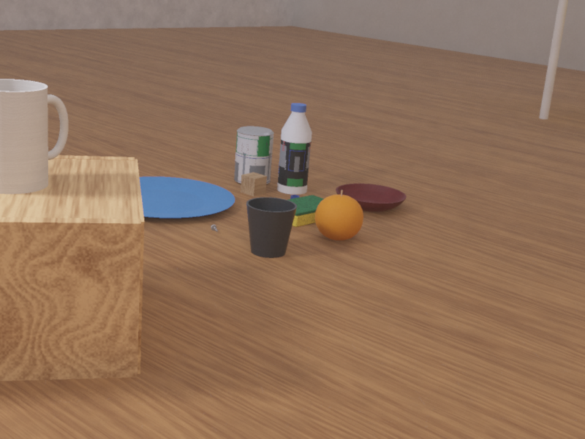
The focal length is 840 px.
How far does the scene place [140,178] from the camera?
5.382 feet

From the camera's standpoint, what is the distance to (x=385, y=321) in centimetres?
111.5

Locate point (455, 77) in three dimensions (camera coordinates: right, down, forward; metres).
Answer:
(0.698, -0.604, 3.597)

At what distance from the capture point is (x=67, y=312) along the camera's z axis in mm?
882

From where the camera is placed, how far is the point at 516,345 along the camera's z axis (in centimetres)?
107.6

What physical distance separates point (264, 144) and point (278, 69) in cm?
178.4

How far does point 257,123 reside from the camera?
2319mm

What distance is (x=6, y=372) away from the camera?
89.0 cm

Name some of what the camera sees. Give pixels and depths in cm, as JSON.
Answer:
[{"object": "block", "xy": [253, 184], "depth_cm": 162.5}, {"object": "can", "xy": [254, 152], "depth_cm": 167.0}]

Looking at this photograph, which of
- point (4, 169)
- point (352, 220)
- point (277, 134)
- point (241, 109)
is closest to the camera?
point (4, 169)

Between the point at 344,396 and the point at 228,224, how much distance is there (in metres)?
0.590

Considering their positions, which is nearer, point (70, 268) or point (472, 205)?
point (70, 268)

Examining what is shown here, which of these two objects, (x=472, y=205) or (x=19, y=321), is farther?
(x=472, y=205)

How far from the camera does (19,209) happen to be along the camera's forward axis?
882mm

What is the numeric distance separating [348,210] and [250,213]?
0.584 ft

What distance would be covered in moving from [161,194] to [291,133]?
0.276 meters

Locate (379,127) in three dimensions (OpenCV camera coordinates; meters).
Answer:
(0.249, -0.261, 2.399)

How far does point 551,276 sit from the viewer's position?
1.333 metres
